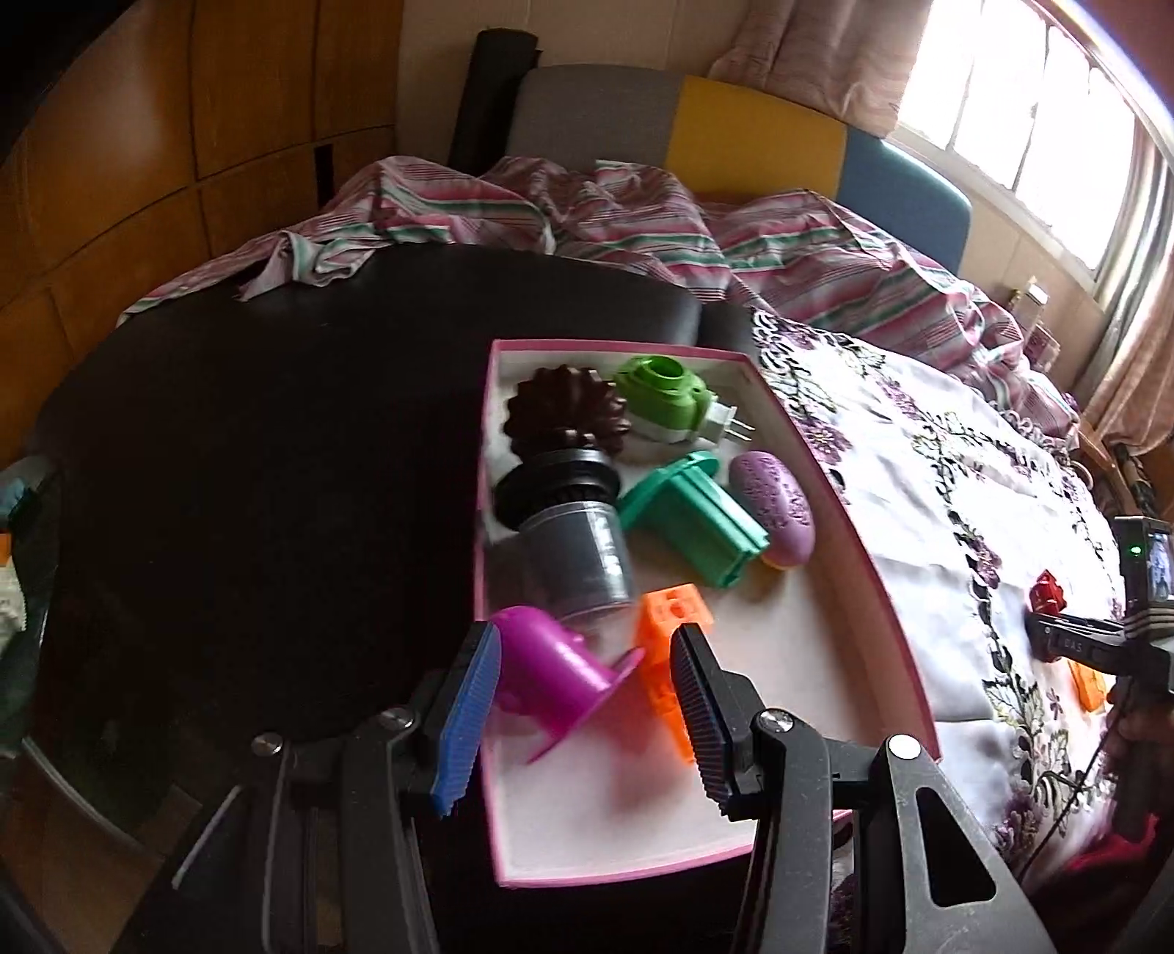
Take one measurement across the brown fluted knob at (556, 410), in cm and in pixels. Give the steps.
True span ≈ 5.8 cm
Endpoints: (508, 413), (624, 408)
Span in the image = √((624 - 508)² + (413 - 408)²) = 116 px
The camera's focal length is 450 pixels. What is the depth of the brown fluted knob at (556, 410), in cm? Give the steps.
Distance from the camera = focal length · true span / span in the image = 450 · 5.8 / 116 = 22.5 cm
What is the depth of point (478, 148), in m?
0.838
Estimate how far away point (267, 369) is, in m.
0.307
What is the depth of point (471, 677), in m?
0.092
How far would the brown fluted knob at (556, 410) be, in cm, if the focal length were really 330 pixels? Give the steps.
Distance from the camera = focal length · true span / span in the image = 330 · 5.8 / 116 = 16.5 cm
